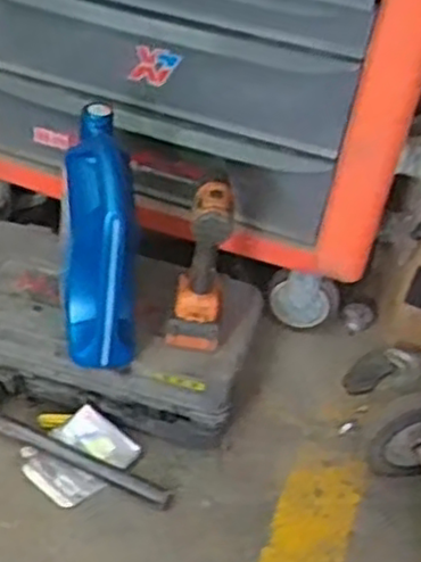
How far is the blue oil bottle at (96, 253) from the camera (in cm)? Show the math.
Opposite edges: (102, 103), (96, 368)
Real span ~ 37.7 cm
Apparent span = sqrt((102 - 96)**2 + (368 - 103)**2) = 265 px
Focal length ~ 800 px
Distance = focal length * real span / apparent span = 800 * 37.7 / 265 = 113.8 cm
